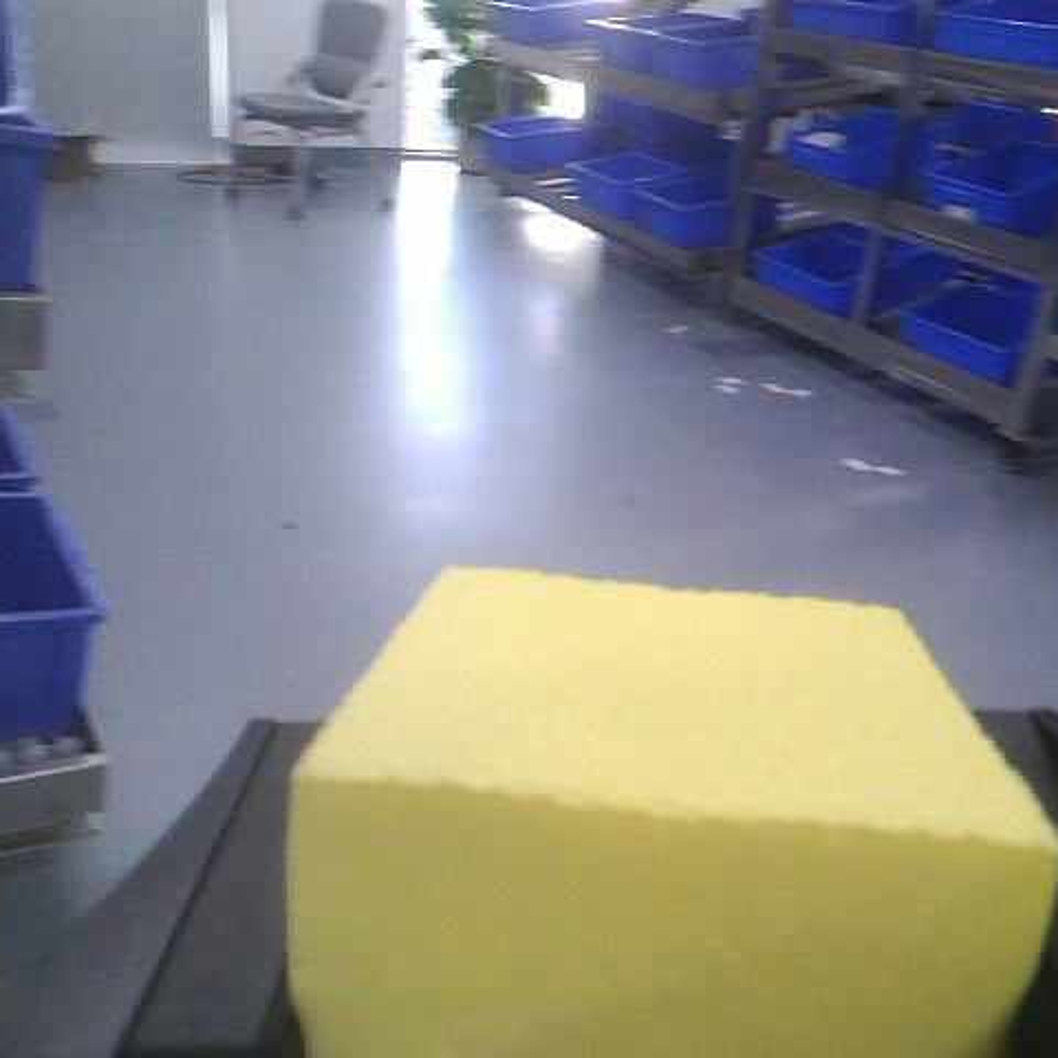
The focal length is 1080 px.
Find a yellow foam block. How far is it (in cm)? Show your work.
Location: (664, 860)
Endpoints: (289, 812), (1048, 812)
Size in the image = 1048 - 289 = 759 px
Actual size ≈ 5.5 cm
Distance = focal length * actual size / size in the image = 1080 * 5.5 / 759 = 7.8 cm
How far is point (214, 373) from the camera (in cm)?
289.5
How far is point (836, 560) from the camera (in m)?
2.325
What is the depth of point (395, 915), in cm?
7.7
